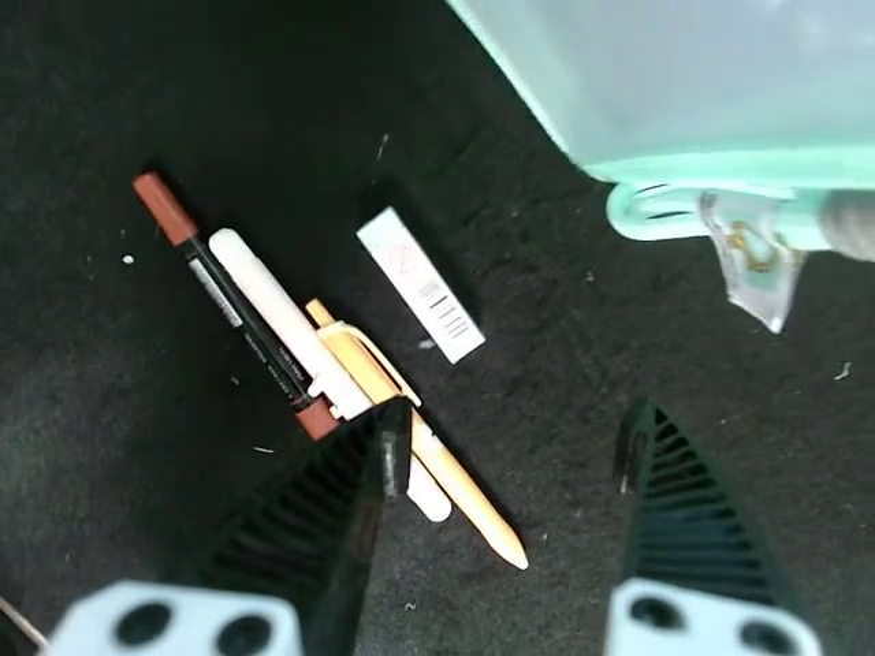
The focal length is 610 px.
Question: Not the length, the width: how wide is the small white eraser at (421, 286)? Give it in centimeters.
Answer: It measures about 1.7 centimeters.

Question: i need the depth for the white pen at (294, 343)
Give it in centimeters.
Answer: Somewhere near 23.7 centimeters.

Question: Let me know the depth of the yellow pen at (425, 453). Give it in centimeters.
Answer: I'd say 25.2 centimeters.

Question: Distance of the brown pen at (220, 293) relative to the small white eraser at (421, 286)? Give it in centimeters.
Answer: roughly 7.6 centimeters

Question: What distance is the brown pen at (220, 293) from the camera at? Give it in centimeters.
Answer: 23.4 centimeters from the camera.

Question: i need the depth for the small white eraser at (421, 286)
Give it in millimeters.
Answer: Estimated at 238 millimeters.

